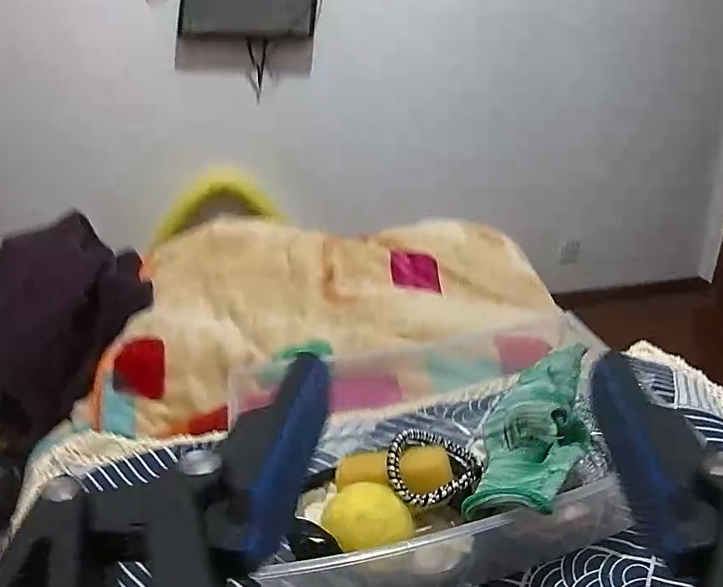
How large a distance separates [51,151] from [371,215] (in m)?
1.086

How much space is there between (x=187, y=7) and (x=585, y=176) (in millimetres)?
1518

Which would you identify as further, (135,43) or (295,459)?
(135,43)

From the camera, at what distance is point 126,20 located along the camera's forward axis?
1248mm

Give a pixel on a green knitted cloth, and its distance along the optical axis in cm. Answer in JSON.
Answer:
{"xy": [528, 461], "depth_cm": 24.5}

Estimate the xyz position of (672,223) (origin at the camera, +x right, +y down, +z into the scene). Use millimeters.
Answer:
(1389, -294, 1989)

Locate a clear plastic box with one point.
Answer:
(513,560)

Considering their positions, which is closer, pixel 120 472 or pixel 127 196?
pixel 120 472

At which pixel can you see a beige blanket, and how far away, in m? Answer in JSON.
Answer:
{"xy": [327, 292], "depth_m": 0.780}

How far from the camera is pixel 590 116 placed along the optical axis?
168.0cm

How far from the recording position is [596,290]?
6.673ft

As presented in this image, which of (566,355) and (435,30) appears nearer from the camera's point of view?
(566,355)

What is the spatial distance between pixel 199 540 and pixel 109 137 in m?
1.589

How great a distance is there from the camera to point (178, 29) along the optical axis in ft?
4.080

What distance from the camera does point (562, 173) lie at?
69.26 inches

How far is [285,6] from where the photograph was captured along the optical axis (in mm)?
1267

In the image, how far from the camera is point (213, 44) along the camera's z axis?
4.397ft

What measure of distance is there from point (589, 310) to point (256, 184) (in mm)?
1428

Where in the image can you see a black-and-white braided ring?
(432, 463)

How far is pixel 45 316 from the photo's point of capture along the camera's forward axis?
59.4cm

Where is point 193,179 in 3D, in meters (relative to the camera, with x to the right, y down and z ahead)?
(-0.529, -0.332, 1.503)
